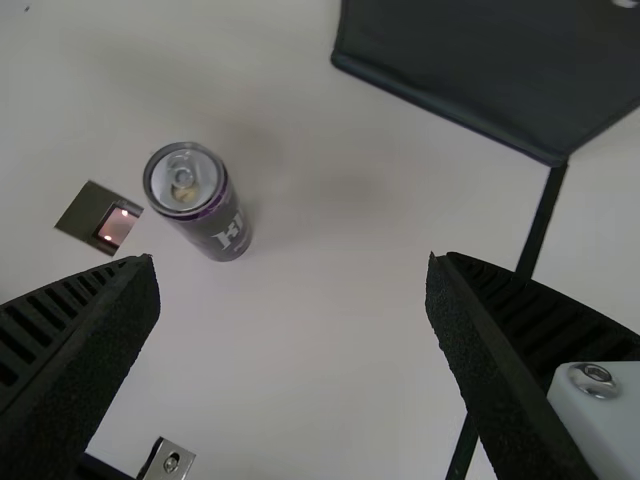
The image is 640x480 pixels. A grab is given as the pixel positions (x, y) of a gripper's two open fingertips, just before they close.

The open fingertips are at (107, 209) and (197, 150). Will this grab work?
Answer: No

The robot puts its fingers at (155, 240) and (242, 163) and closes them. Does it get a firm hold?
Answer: Yes

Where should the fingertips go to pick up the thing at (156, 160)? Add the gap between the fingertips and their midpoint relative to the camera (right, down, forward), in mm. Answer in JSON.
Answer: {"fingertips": [[149, 225], [240, 168]], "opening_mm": 78, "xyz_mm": [-93, -32, 292]}

